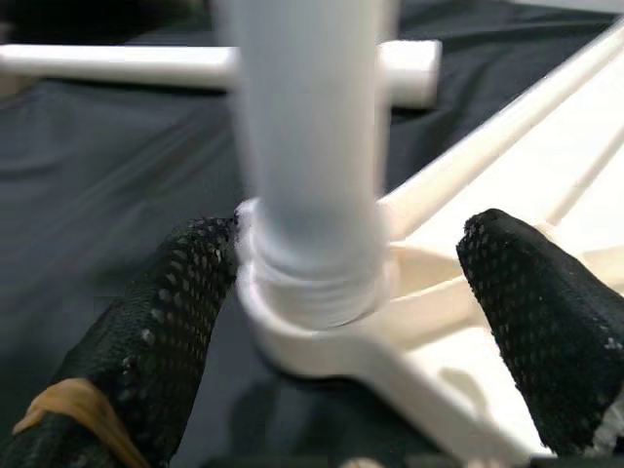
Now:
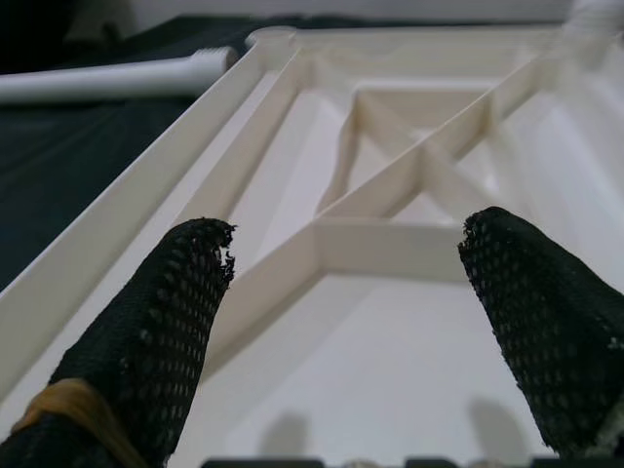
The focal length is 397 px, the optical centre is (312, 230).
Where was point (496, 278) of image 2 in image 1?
on the gripper
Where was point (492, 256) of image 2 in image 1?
on the gripper
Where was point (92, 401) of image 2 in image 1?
on the gripper
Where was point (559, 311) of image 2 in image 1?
on the gripper
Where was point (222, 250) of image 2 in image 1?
on the gripper
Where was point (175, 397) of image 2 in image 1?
on the gripper
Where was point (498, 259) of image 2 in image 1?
on the gripper
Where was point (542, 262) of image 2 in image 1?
on the gripper
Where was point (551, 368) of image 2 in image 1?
on the gripper
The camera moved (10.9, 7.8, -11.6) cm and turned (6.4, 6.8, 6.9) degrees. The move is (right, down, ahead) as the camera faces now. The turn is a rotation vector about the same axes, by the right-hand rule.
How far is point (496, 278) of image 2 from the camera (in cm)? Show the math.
Match in image 1: it moves with the camera, so can't triangulate
Depth ≈ 8.7 cm
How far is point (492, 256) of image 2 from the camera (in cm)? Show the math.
Match in image 1: it moves with the camera, so can't triangulate
Depth ≈ 8.8 cm
